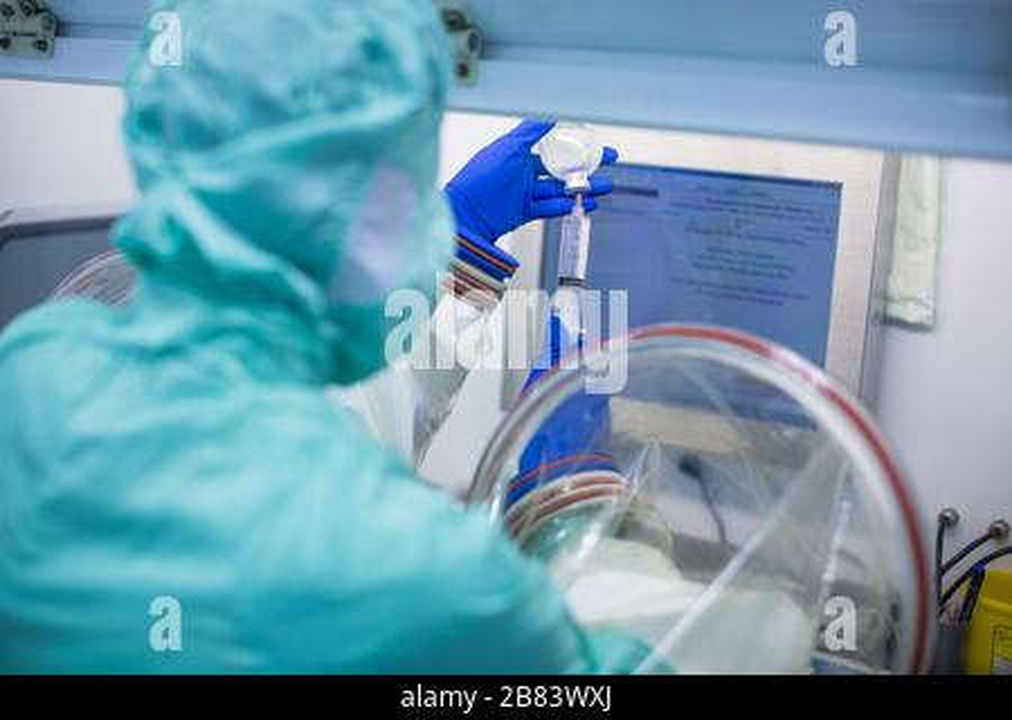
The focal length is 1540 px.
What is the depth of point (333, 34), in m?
1.244
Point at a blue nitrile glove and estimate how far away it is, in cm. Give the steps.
Pixel: (563, 428)
Endpoints: (554, 480), (563, 325)
Apparent size = sqrt((563 - 554)^2 + (480 - 325)^2) = 155 px
Real size: about 15.5 cm
Depth = focal length * real size / apparent size = 1540 * 15.5 / 155 = 154.0 cm
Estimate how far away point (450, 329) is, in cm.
186.4
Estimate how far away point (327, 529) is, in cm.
118.3
